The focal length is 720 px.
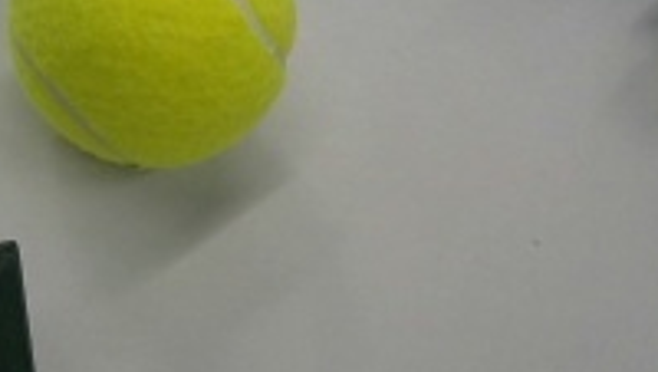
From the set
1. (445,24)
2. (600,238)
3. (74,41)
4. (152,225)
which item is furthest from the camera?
(445,24)

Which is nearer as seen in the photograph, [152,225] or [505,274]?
[152,225]

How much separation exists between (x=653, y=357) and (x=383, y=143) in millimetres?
110

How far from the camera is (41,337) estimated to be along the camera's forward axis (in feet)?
0.522

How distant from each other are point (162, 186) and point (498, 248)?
0.345 feet

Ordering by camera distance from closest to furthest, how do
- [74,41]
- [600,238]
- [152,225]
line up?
[74,41]
[152,225]
[600,238]

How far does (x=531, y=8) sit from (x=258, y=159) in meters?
0.146

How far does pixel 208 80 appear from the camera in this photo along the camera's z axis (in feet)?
0.497

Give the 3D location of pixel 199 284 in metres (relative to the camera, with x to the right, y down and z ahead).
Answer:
(-0.033, 0.025, 0.181)

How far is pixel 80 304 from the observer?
16.7 cm

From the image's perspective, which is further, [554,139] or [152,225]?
[554,139]

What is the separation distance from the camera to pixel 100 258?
0.571ft

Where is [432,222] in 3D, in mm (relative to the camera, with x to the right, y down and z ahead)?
(31, 11, 221)

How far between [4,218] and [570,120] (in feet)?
0.648

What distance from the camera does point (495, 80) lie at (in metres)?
0.264

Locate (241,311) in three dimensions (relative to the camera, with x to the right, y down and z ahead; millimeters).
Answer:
(-23, 32, 182)

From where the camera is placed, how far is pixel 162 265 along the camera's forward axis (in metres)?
0.180

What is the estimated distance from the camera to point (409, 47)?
255mm

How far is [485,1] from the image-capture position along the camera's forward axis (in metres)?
0.284

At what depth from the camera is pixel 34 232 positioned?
17.1 centimetres

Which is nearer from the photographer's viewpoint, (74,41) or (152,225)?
(74,41)

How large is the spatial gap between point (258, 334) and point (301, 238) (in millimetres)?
32

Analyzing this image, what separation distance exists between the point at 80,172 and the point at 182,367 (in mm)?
57
